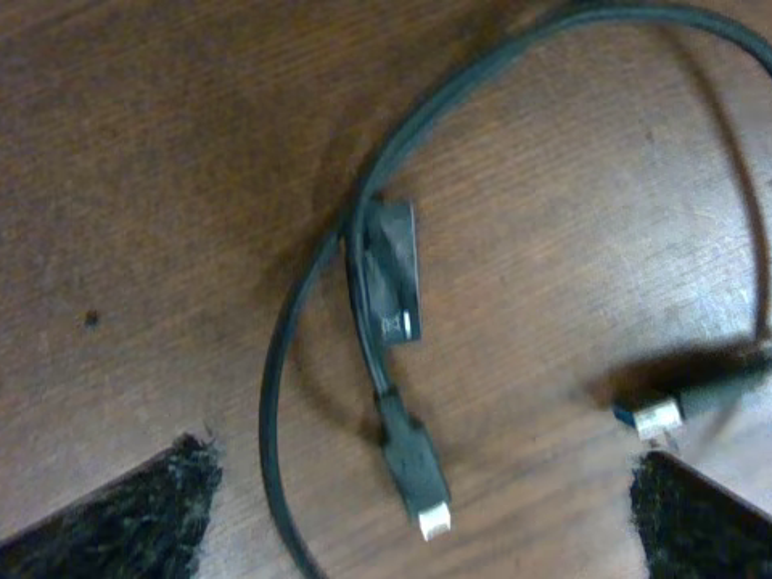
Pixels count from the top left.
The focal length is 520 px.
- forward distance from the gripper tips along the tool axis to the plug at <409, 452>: 1.2 inches.
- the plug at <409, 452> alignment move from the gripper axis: Left by 0.2 inches and down by 0.9 inches.
